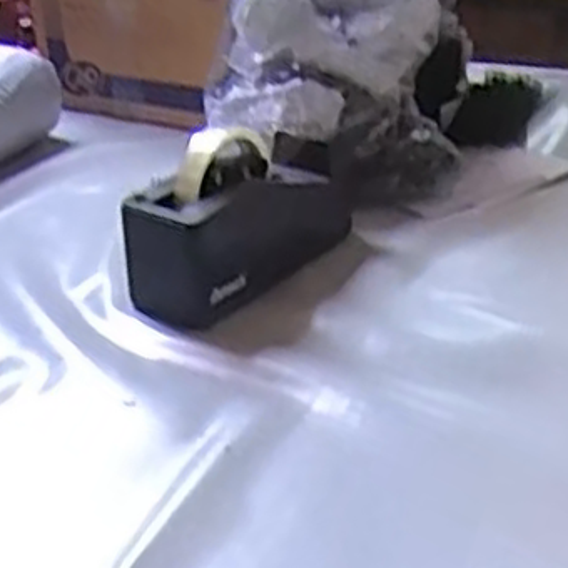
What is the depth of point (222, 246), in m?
0.811
